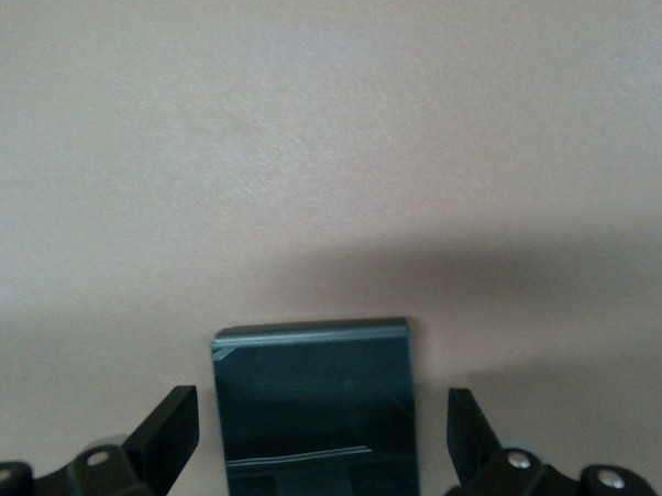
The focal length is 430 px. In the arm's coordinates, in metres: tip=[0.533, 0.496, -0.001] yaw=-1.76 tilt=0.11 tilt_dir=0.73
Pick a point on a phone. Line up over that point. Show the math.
Phone: pixel (317, 412)
Where the gripper would land: (326, 398)
Error right in the picture ≈ -0.002 m
Error up in the picture ≈ 0.000 m
Picture right, in the arm's axes = (cos(yaw), sin(yaw)) = (cos(-1.76), sin(-1.76)) = (-0.188, -0.982)
Picture up, in the arm's axes = (-sin(yaw), cos(yaw)) = (0.982, -0.188)
Move = error right · picture right + error up · picture up = -0.002 · (-0.188, -0.982) + 0.000 · (0.982, -0.188) = (0.000, 0.002) m
Goal = tip + move = (0.533, 0.496) + (0.000, 0.002) = (0.533, 0.498) m
Length of the move = √(0.000² + 0.002²) = 0.002 m
Lined up to begin with (within 0.02 m)? 0.002 < 0.02, so yes
